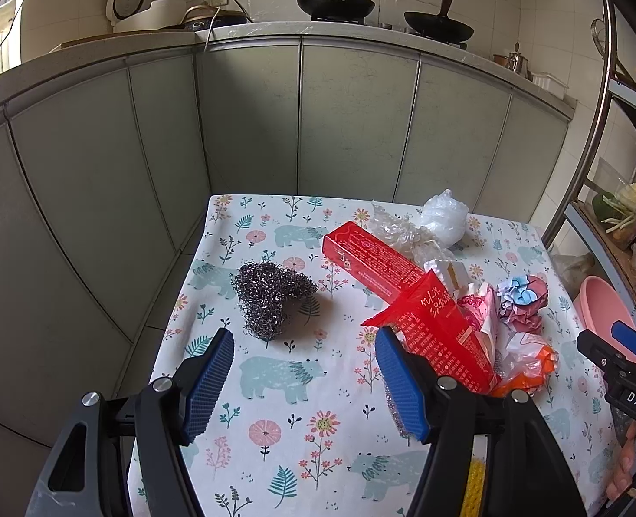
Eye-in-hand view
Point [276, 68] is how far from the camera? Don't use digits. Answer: Seventy-two centimetres
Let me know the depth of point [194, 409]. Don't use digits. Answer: Seven centimetres
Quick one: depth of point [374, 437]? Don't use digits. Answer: Sixteen centimetres
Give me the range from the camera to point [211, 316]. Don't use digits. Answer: Twenty-two centimetres
